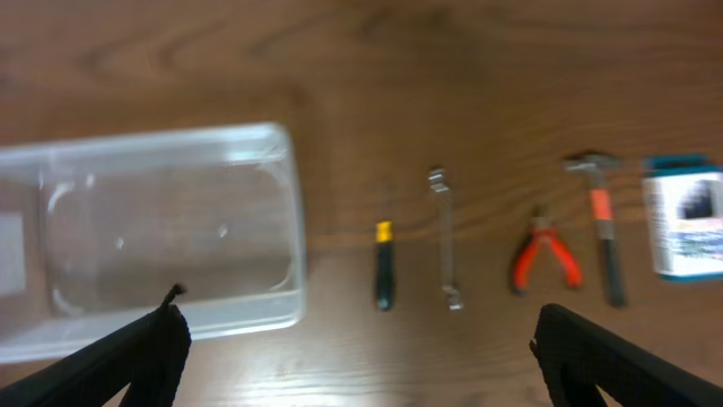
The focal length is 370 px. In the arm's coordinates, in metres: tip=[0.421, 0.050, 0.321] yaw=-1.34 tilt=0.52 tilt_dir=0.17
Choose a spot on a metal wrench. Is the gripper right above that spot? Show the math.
Metal wrench: at (443, 192)
Where the gripper would land: (348, 258)
Offset right in the image ≈ 0.113 m
Offset up in the image ≈ 0.079 m
Image right, in the arm's axes = (cos(yaw), sin(yaw)) = (cos(-1.34), sin(-1.34)) = (0.229, -0.973)
Image up, in the arm's axes = (-sin(yaw), cos(yaw)) = (0.973, 0.229)
Move = offset right · image right + offset up · image up = 0.113 · (0.229, -0.973) + 0.079 · (0.973, 0.229) = (0.103, -0.092) m
Target = tip + move = (0.421, 0.050) + (0.103, -0.092) = (0.524, -0.042) m
Length of the move = √(0.103² + (-0.092)²) = 0.138 m
Lined up (within 0.02 m)? 0.138 ≥ 0.02, so no
